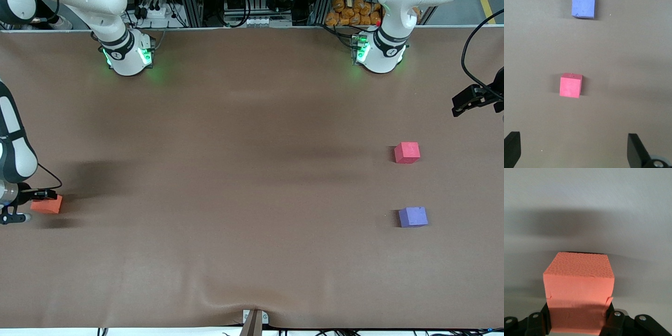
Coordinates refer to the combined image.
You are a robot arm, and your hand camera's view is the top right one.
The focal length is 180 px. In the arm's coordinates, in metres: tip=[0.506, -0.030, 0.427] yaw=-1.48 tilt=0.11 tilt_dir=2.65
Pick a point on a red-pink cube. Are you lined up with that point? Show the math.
Red-pink cube: at (570, 85)
Spot straight below the gripper: (590, 69)
Gap right in the image ≈ -0.058 m
Gap up in the image ≈ -0.037 m
Image right, in the arm's axes = (cos(yaw), sin(yaw)) = (cos(-1.48), sin(-1.48)) = (0.091, -0.996)
Image up, in the arm's axes = (-sin(yaw), cos(yaw)) = (0.996, 0.091)
Move = gap right × image right + gap up × image up = -0.058 × (0.091, -0.996) + (-0.037) × (0.996, 0.091) = (-0.042, 0.054) m
Target = tip + move = (0.506, -0.030) + (-0.042, 0.054) = (0.464, 0.024) m
Length of the move = √((-0.042)² + 0.054²) = 0.068 m
Lined up (within 0.02 m)? 0.068 ≥ 0.02, so no
